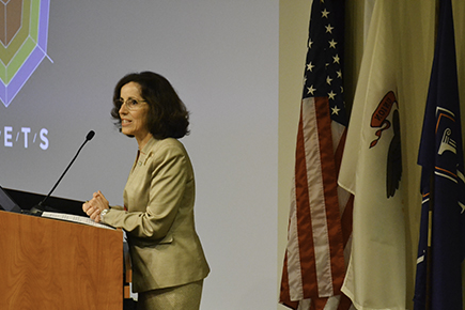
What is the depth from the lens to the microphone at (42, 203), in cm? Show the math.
Edge pixels: (94, 131), (33, 214)
Physical size across the line of sight ≈ 36.4 cm
Size in the image = sqrt((94 - 33)^2 + (214 - 131)^2) = 103 px
Focal length ≈ 1340 px
Distance from the camera = focal length * physical size / size in the image = 1340 * 36.4 / 103 = 473.6 cm
